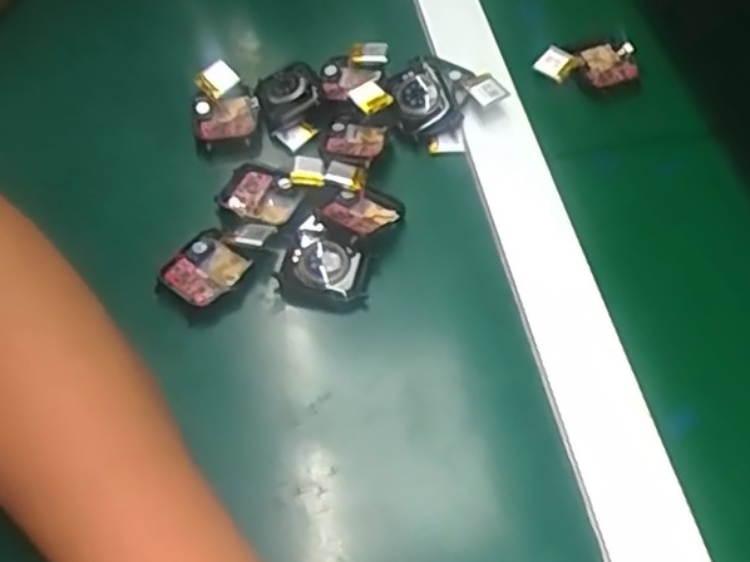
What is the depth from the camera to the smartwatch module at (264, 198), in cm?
41.7
